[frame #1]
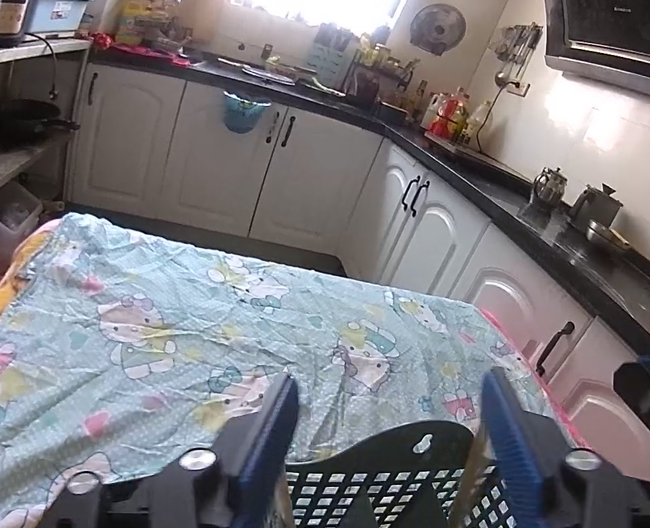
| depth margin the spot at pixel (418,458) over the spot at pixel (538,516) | 159 millimeters. |
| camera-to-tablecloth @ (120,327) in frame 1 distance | 409 millimeters. |
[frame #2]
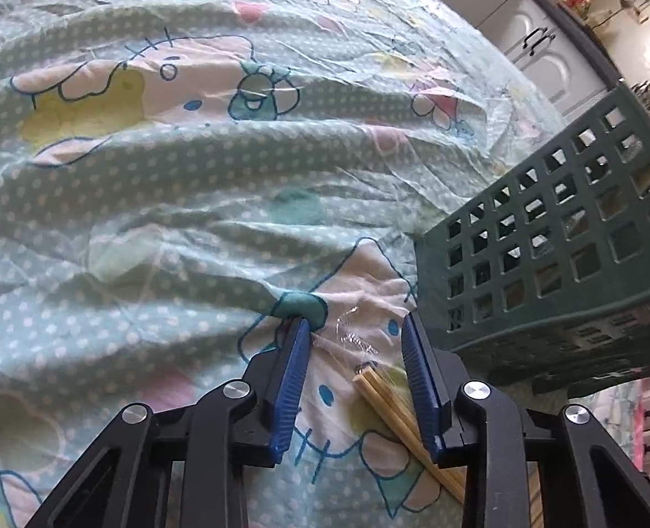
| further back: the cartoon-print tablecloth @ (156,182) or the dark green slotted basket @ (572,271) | The cartoon-print tablecloth. |
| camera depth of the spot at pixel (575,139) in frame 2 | 92 millimeters. |
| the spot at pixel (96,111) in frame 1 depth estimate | 1321 millimeters. |
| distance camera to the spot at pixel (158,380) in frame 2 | 87 millimeters. |
